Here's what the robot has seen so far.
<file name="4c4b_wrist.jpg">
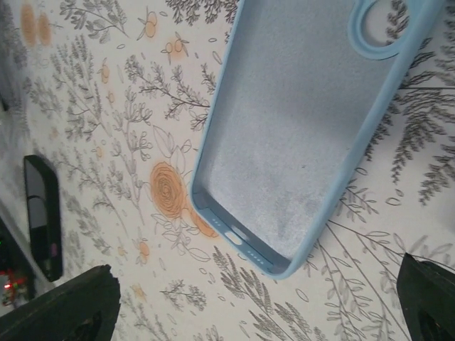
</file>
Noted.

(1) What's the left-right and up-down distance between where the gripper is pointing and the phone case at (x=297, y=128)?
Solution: right 1.4 centimetres and up 3.1 centimetres
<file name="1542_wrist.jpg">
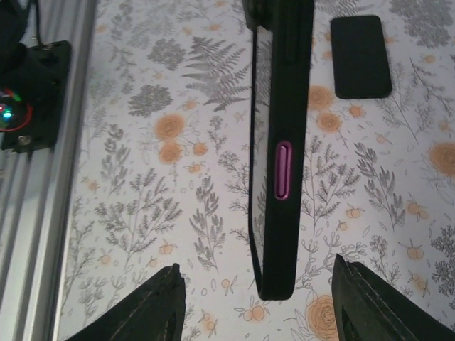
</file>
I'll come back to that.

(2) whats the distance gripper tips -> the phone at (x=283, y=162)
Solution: 3.8 centimetres
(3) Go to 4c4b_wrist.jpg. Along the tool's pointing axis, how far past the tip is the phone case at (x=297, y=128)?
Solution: 6.2 centimetres
